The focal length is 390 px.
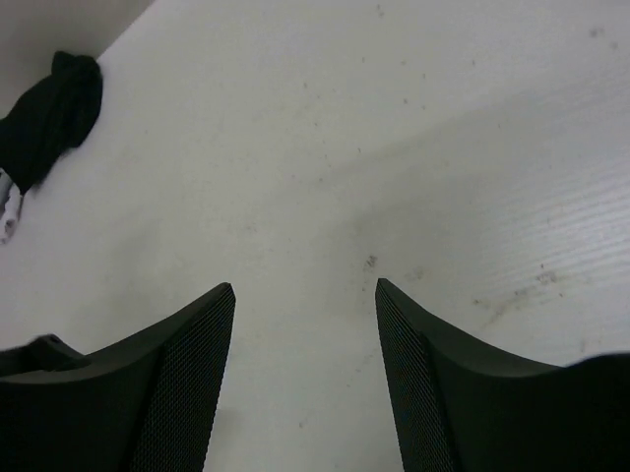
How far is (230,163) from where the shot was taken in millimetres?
350

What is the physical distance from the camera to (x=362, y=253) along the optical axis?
0.254m

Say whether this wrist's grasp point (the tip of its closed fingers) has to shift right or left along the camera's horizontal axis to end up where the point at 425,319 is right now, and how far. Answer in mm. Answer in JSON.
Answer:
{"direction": "right", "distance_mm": 34}

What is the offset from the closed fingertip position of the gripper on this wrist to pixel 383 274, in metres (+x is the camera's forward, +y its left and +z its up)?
(0.093, -0.047, -0.003)

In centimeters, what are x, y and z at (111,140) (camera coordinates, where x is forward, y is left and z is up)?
(49.8, 26.6, 12.9)

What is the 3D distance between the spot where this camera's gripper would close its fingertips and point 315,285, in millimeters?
122

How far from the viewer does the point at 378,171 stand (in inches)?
10.22

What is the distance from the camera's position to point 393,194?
25.0 centimetres

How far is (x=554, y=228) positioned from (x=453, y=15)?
0.156m

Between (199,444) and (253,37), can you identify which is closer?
(199,444)

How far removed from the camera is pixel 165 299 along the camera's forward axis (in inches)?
14.36

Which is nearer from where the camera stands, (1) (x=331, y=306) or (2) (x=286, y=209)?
(1) (x=331, y=306)

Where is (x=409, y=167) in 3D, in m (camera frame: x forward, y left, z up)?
(0.247, -0.059, 0.046)

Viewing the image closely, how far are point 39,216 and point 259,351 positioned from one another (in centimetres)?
50.1

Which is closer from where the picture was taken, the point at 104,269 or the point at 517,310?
the point at 517,310

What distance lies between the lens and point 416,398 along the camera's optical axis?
0.087 meters

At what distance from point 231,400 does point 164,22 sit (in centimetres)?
45.8

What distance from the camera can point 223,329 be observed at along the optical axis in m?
0.131

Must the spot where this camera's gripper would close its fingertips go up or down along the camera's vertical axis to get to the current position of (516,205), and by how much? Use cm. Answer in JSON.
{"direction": "up", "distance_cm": 3.8}

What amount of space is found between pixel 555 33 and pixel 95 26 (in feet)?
2.012

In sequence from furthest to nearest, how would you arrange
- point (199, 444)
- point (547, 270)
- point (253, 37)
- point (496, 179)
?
point (253, 37)
point (496, 179)
point (547, 270)
point (199, 444)

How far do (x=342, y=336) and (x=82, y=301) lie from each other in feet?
1.188

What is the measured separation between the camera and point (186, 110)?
41.0cm

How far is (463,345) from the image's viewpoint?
3.30 inches

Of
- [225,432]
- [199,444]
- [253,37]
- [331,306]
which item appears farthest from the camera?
[253,37]

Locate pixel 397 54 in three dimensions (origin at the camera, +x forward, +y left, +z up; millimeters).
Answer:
(270, -56, 130)

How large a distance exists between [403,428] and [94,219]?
49.1cm
